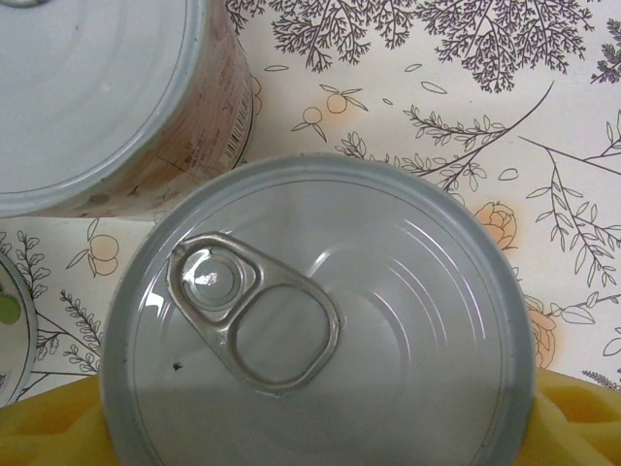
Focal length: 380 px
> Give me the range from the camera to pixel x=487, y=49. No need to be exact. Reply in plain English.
Around 13 centimeters.
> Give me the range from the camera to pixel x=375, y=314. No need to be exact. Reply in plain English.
Around 7 centimeters.
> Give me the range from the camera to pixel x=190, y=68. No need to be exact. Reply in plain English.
Around 7 centimeters.
